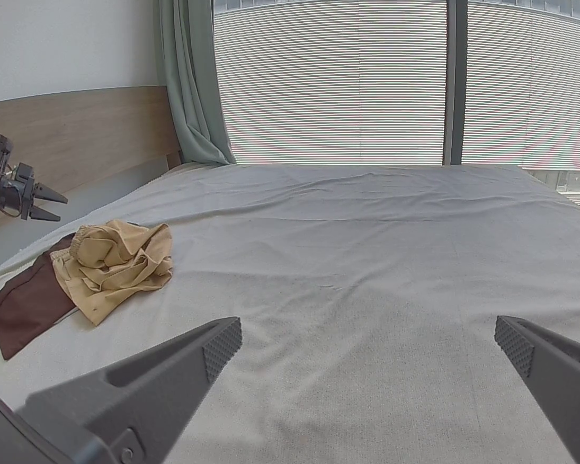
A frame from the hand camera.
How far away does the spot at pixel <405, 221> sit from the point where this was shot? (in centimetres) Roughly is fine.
74
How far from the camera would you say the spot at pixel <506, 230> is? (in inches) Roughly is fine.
24
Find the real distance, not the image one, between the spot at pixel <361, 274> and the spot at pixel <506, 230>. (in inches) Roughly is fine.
17
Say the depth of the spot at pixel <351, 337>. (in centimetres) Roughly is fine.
43
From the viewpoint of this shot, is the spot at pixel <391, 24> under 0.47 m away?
No.
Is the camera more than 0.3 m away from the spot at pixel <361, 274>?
Yes.
